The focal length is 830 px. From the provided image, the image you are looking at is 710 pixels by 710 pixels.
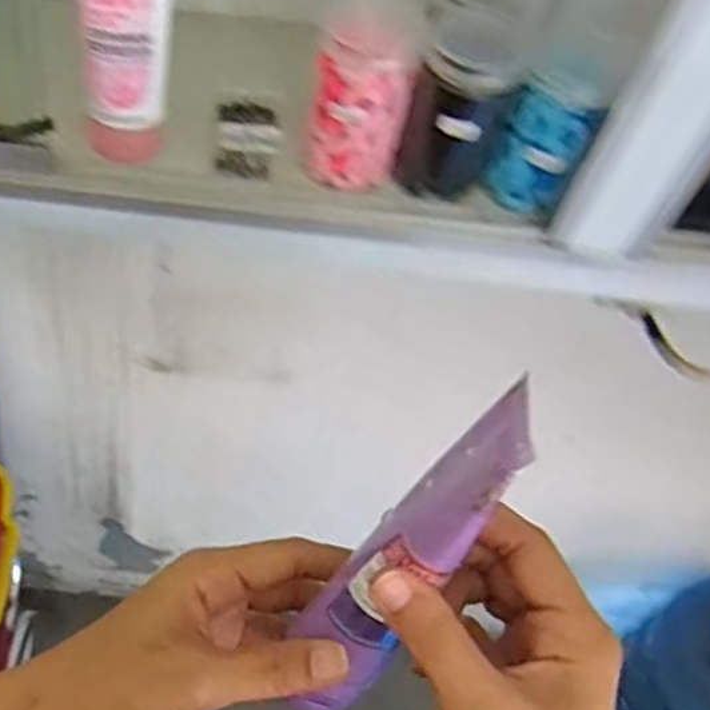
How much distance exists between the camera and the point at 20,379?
3.297 feet

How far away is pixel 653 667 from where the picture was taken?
140.3 centimetres

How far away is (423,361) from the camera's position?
1.021 meters

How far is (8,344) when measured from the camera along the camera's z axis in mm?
948

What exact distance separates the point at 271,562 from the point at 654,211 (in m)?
0.307

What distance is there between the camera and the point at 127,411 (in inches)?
41.34

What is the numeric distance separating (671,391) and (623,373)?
63mm

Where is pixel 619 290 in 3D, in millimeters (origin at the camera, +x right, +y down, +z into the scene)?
(178, -40, 640)

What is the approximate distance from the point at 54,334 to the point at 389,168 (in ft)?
1.812

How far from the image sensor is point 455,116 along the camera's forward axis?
495mm

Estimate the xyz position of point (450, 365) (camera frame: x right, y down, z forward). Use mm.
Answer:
(107, 18, 1054)

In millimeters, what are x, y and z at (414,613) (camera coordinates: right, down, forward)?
(19, 87, 277)

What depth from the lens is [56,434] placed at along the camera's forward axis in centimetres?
109.3

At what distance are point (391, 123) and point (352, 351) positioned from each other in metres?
0.487

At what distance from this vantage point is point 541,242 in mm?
528

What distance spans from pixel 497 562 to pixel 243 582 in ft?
0.324

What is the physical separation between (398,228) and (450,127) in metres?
0.071

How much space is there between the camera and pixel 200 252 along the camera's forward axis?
0.808 meters
